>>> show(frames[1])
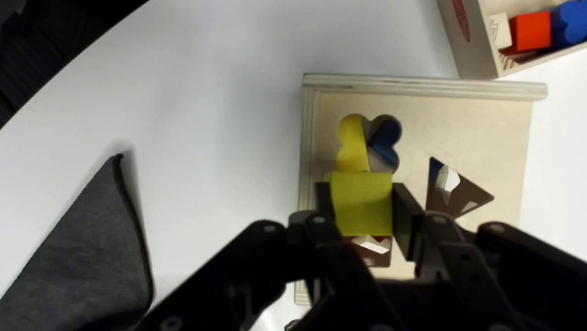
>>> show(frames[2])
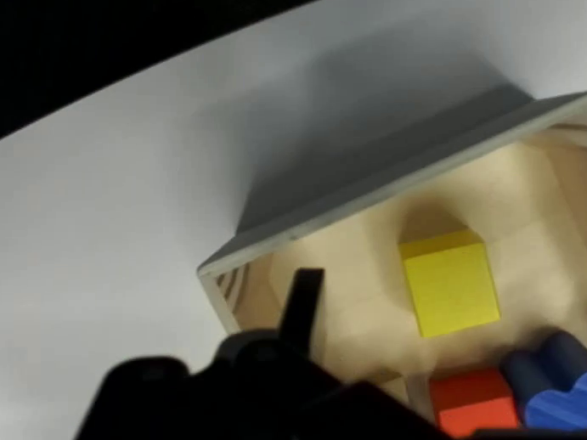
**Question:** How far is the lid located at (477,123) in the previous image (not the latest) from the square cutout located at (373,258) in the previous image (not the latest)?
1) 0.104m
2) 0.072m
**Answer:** 1

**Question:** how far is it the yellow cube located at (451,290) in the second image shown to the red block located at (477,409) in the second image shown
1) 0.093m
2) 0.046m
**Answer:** 2

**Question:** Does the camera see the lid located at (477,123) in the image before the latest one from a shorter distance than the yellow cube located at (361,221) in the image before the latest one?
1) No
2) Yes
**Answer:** 1

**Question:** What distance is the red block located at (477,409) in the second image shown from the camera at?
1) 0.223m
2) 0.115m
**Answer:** 1

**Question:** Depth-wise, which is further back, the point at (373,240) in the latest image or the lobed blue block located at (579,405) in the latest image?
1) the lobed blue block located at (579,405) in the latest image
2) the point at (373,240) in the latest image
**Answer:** 2

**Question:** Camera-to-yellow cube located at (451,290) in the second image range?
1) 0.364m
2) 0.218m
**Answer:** 2

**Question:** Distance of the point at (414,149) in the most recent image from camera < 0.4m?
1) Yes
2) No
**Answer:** 1

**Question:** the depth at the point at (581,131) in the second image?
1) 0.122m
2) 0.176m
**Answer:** 2

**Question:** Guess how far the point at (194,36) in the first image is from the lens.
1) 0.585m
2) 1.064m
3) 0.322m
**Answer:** 3

